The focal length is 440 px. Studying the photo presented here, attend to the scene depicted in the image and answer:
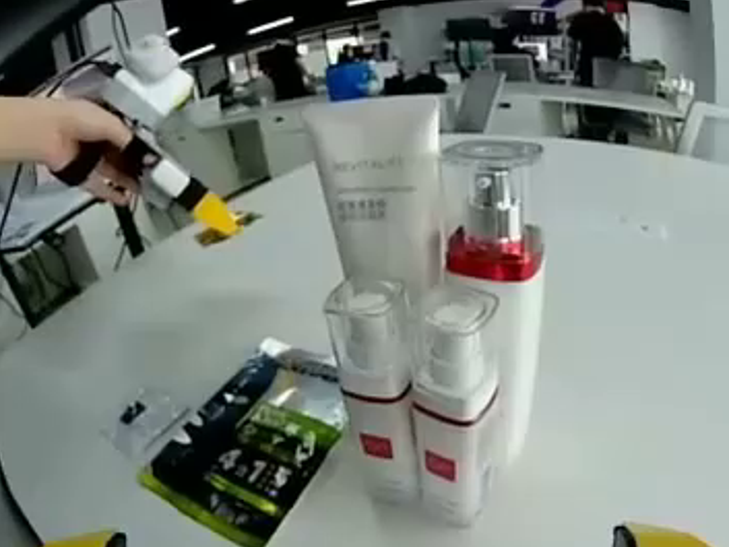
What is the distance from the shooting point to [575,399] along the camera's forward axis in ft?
0.825

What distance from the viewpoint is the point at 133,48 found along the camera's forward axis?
12.00 inches

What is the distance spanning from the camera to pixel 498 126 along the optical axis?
2141 mm

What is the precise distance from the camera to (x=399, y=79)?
104.67 inches

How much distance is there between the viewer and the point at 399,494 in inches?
7.74

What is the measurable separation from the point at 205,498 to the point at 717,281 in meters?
0.497

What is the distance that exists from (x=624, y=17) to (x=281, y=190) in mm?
5253

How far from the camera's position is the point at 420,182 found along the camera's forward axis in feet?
0.583

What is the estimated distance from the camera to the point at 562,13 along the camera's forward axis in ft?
12.880

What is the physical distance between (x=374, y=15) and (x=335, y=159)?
5833 millimetres

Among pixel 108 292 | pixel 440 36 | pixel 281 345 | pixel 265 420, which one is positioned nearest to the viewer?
pixel 265 420

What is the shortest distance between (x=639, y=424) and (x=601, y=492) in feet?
0.202

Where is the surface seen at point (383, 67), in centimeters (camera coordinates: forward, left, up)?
(290.8, -12.7, 150.1)

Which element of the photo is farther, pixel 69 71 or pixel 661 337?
pixel 69 71

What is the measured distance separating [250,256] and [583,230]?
417 mm

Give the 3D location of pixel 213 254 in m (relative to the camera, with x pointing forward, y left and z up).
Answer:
(0.587, 0.209, 0.030)

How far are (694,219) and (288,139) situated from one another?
279.9 centimetres

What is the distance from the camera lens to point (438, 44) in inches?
197.12

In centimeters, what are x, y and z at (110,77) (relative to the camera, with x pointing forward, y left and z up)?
(30.8, 21.7, 18.1)

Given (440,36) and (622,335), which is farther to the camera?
(440,36)

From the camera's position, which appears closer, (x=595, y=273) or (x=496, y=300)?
(x=496, y=300)

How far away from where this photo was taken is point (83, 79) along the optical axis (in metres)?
0.642

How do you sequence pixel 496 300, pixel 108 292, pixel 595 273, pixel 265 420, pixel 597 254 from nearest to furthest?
pixel 496 300 → pixel 265 420 → pixel 595 273 → pixel 597 254 → pixel 108 292
